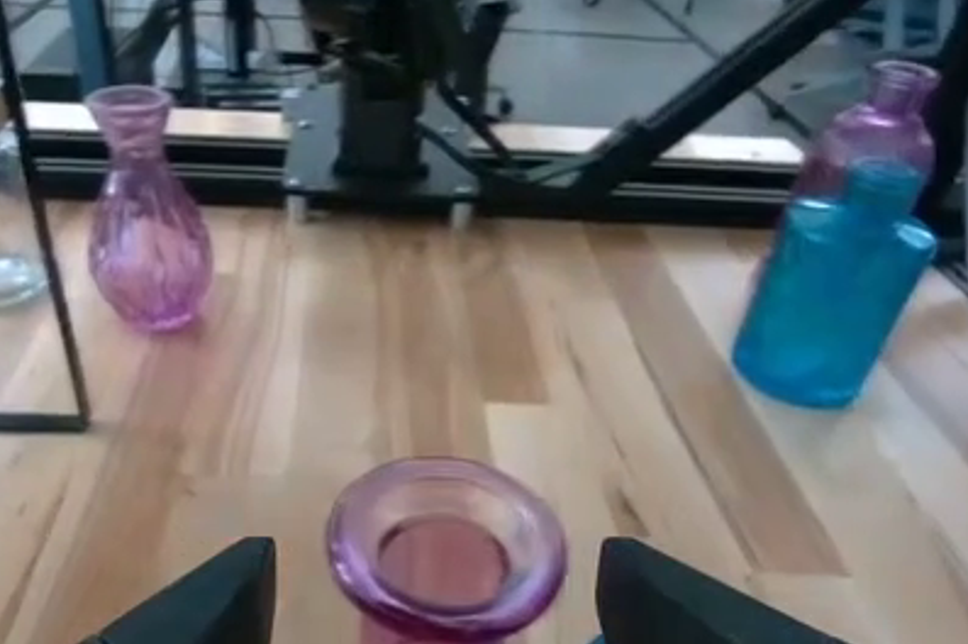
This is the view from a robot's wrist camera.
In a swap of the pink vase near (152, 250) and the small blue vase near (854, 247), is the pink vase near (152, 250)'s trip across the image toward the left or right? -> right
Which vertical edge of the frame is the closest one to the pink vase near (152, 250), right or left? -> left
